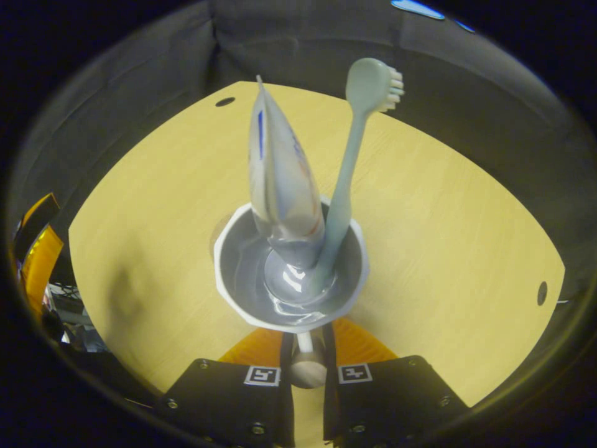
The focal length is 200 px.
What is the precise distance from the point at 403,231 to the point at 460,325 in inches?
6.60

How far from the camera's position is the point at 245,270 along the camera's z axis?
12.1cm

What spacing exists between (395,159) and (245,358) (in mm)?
339

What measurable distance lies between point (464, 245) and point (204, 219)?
14.70 inches

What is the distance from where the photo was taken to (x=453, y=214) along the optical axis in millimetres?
226

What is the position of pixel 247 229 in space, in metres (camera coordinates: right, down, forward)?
(-0.031, 0.004, 0.119)

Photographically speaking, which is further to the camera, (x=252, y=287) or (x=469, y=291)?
(x=469, y=291)

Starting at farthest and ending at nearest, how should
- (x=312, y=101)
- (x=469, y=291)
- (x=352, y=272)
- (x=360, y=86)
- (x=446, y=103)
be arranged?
1. (x=312, y=101)
2. (x=446, y=103)
3. (x=469, y=291)
4. (x=352, y=272)
5. (x=360, y=86)

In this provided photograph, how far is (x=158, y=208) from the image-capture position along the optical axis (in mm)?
294

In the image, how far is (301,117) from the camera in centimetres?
35.0

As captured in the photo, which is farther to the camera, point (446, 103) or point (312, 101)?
point (312, 101)

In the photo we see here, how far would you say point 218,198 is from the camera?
282mm

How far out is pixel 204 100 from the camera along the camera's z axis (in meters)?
0.47

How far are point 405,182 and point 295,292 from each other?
0.790ft

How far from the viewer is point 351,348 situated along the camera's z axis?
8.7 centimetres

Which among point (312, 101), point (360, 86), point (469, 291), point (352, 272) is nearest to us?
point (360, 86)

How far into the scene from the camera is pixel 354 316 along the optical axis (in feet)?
0.63

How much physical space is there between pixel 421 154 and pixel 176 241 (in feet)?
1.42

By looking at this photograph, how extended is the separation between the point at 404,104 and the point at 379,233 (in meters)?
0.34

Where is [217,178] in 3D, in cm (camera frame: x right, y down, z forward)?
(-13.3, -8.5, 30.1)

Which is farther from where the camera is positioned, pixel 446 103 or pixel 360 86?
pixel 446 103

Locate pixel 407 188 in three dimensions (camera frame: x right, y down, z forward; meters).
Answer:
(0.158, -0.060, 0.255)

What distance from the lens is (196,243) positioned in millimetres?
254
